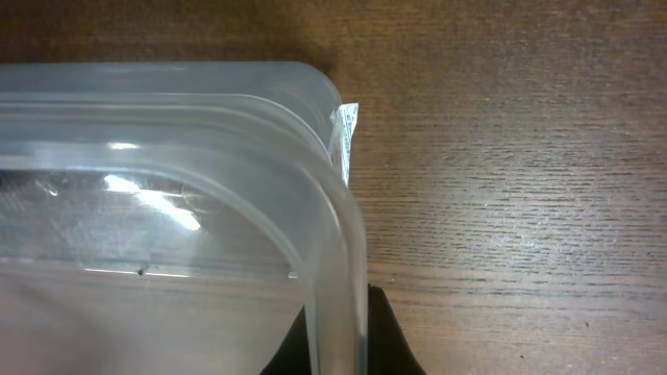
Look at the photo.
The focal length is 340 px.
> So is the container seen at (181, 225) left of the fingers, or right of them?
left
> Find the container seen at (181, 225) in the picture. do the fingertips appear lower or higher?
lower
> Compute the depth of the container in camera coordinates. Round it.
17 cm
